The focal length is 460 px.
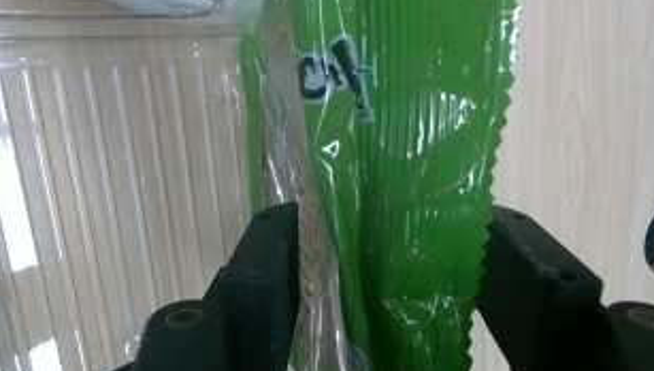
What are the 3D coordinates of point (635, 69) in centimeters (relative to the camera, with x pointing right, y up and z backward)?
(17.5, 6.6, -25.7)

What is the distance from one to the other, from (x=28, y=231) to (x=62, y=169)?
0.028 metres

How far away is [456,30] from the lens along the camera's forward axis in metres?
0.054

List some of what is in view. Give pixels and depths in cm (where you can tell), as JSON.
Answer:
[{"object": "green snack packet", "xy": [397, 148], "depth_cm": 5.7}, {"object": "clear plastic tray", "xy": [56, 169]}]

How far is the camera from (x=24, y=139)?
0.596 ft

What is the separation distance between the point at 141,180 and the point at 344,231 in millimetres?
155

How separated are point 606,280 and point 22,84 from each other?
314 millimetres

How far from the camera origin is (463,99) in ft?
0.181

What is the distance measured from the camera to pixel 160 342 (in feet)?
0.202

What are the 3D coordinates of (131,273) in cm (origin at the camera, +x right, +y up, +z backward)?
(-8.3, -3.8, -19.8)

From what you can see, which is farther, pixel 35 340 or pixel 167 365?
pixel 35 340

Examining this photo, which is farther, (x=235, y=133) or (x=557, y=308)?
(x=235, y=133)

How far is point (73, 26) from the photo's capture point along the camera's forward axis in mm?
182

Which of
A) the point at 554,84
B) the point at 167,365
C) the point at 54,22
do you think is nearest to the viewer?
the point at 167,365

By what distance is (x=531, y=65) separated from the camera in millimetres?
238

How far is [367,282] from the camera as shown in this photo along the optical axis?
2.44 inches

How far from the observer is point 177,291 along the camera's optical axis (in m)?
0.204

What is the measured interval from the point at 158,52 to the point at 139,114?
2.6 centimetres
